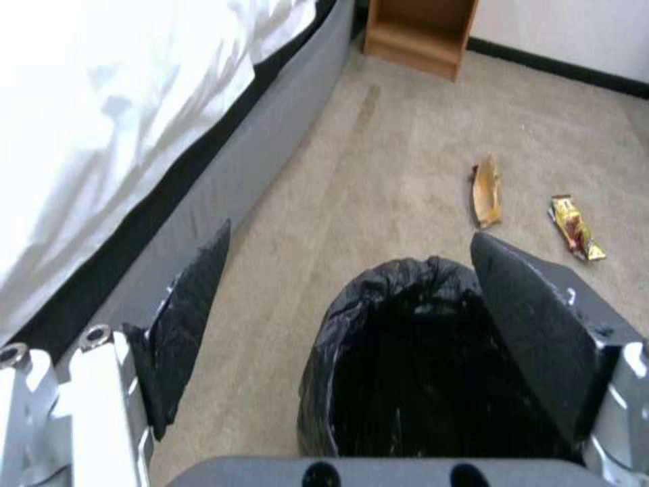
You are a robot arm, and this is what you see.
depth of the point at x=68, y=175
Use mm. 294 mm
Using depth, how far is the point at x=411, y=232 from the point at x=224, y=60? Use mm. 544 mm
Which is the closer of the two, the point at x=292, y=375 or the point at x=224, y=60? the point at x=224, y=60
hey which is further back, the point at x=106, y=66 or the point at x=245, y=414 the point at x=245, y=414
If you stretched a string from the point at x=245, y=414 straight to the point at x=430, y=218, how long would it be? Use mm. 583 mm
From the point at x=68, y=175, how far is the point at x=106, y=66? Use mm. 82 mm
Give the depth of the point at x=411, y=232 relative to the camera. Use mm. 836 mm
